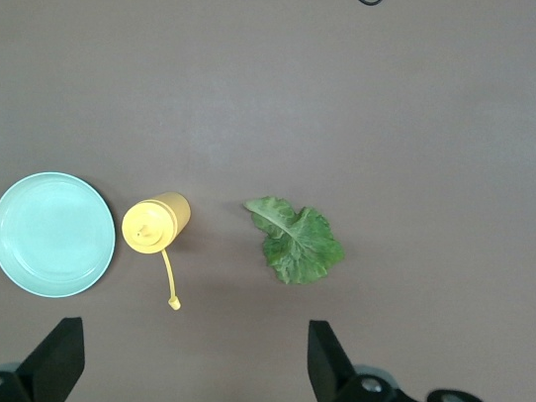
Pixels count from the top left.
left or right from the fingertips to the yellow squeeze bottle @ [153, 223]: Left.
the yellow squeeze bottle @ [153, 223] forward distance from tips along the tool axis: 11.1 inches.
